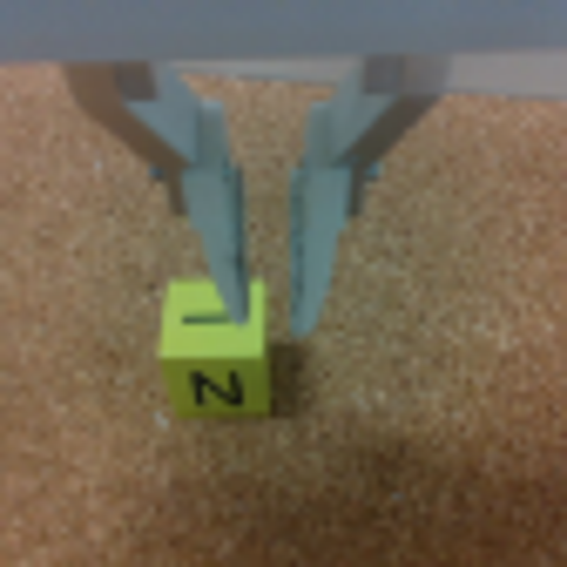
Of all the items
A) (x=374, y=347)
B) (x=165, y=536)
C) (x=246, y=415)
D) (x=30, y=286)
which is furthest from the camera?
(x=30, y=286)

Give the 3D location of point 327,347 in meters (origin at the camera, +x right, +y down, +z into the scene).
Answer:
(0.014, 0.024, 0.271)

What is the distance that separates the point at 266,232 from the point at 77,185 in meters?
0.095

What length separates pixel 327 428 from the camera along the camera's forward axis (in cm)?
24.8

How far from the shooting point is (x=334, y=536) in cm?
22.3

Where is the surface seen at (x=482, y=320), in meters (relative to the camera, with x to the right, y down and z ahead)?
(0.075, 0.014, 0.279)

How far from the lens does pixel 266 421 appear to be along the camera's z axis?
0.250 meters

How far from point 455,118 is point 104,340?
0.210m

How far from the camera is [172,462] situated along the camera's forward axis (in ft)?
0.789

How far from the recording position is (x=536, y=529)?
223 mm

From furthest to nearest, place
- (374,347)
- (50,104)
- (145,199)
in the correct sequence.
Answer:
(50,104) → (145,199) → (374,347)

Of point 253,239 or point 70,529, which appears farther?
point 253,239

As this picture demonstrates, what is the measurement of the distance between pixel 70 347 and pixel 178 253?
0.202 feet

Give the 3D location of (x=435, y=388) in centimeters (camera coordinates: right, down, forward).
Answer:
(5.3, 3.8, 25.8)

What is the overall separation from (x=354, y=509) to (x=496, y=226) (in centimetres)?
14.8

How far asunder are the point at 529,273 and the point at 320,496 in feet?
0.431

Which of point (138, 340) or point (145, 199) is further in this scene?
point (145, 199)

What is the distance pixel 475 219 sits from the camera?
31.7 cm

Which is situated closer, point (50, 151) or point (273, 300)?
point (273, 300)

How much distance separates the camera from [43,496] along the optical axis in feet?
0.765

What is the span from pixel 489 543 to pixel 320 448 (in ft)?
0.198

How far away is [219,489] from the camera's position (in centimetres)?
23.4

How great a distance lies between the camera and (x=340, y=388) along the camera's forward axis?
259mm
